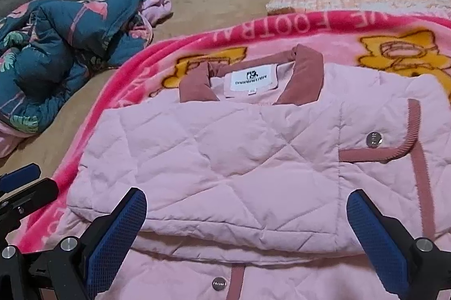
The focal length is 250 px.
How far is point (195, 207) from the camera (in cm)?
20.0
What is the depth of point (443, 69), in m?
0.324
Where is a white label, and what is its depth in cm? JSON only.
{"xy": [254, 79], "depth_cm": 39.7}
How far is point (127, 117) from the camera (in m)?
0.335
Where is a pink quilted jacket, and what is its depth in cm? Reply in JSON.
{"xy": [247, 278], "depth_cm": 18.8}
